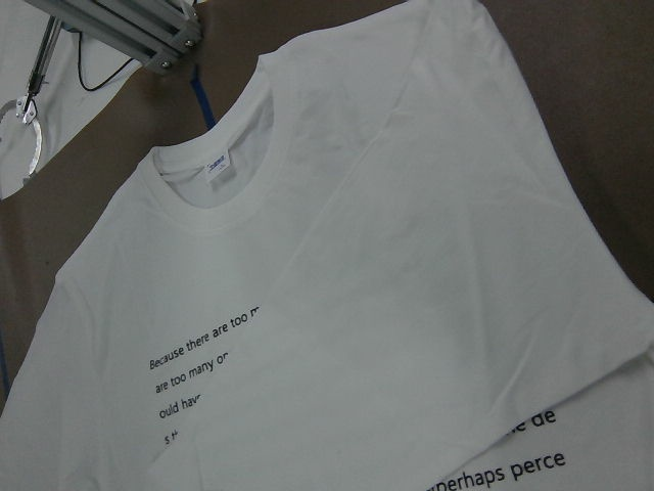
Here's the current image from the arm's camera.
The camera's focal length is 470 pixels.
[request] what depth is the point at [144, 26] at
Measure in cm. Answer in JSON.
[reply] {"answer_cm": 41.1}
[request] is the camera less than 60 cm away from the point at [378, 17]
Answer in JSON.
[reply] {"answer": true}
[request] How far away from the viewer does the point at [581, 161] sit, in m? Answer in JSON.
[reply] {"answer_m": 0.284}
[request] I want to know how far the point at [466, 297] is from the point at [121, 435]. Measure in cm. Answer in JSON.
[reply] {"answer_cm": 35.9}
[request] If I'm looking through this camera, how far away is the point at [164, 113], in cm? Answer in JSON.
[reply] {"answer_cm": 47.2}
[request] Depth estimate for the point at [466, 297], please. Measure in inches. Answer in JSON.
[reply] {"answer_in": 12.0}
